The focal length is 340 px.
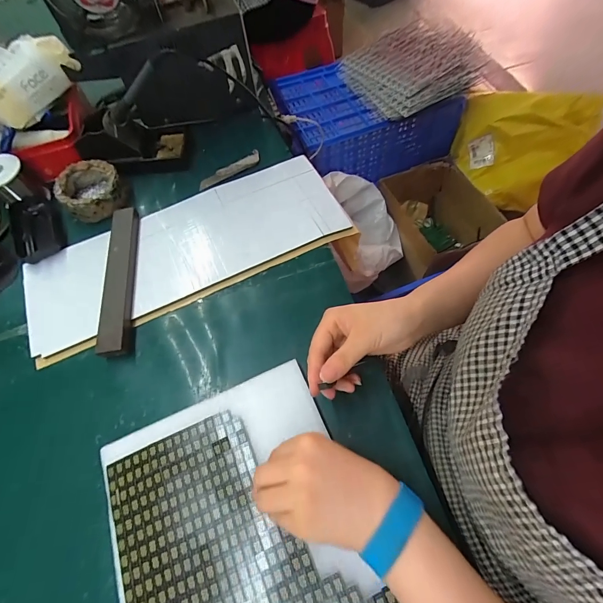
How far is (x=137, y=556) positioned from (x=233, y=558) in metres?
0.08

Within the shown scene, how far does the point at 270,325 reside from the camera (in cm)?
39.0

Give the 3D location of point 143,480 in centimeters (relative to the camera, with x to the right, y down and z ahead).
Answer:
(-14.5, 16.4, 31.4)

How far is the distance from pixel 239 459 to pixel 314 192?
0.35 meters

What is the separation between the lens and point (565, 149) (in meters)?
1.05

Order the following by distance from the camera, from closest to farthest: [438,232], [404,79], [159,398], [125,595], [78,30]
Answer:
[125,595]
[159,398]
[78,30]
[404,79]
[438,232]

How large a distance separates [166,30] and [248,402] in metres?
0.46

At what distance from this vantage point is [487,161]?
1.11 meters

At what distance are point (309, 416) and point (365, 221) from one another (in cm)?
78.6

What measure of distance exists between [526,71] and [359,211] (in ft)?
5.95

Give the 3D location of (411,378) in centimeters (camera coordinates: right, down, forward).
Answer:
(14.9, 10.4, 46.3)

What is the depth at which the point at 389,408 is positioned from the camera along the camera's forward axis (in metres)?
0.35

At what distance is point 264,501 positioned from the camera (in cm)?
25.8

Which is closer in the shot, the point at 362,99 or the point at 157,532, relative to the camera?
the point at 157,532

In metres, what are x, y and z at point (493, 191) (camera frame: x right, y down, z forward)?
(0.637, -0.363, 1.132)

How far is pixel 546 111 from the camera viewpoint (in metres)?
1.00

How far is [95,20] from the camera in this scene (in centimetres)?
42.4

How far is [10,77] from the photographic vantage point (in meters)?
0.45

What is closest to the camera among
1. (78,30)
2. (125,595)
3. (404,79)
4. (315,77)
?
(125,595)

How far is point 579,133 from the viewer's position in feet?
3.38

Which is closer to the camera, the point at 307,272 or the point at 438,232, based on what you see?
the point at 307,272

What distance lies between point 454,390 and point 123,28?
55.3 centimetres

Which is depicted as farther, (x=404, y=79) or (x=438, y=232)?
(x=438, y=232)
